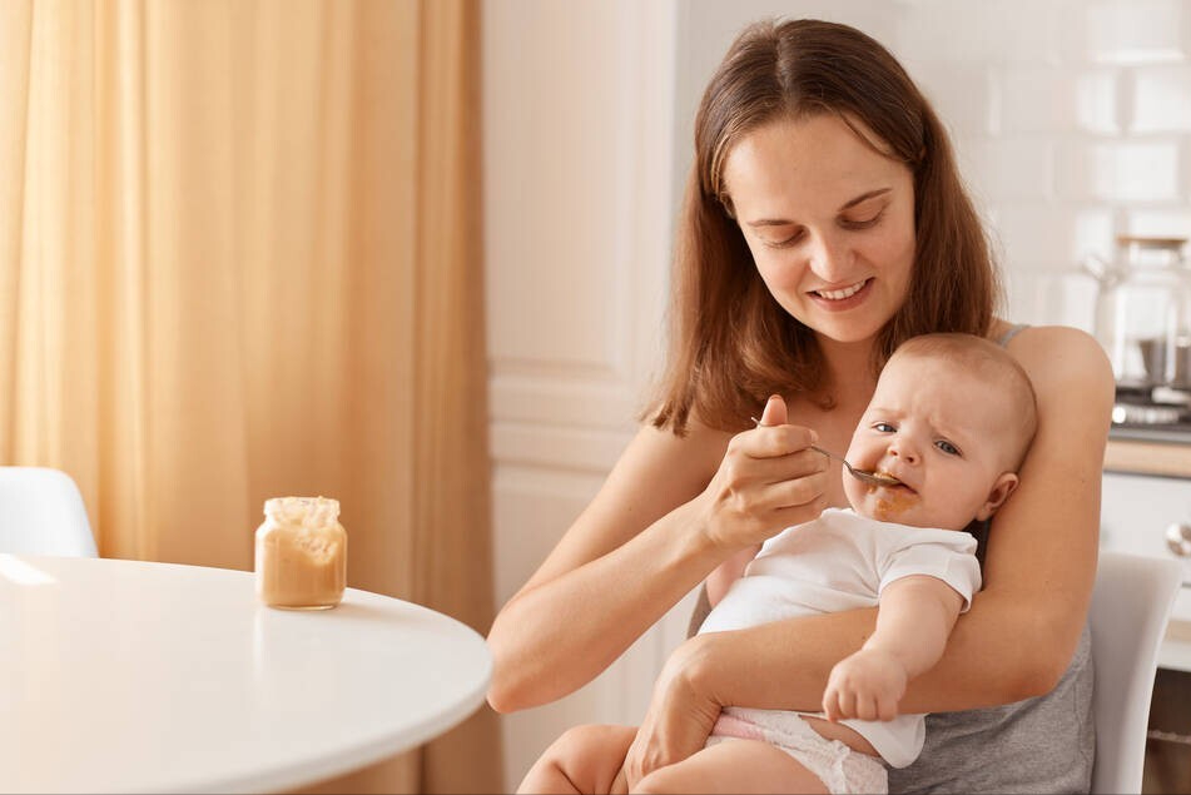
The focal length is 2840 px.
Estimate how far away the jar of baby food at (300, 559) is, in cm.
186.2
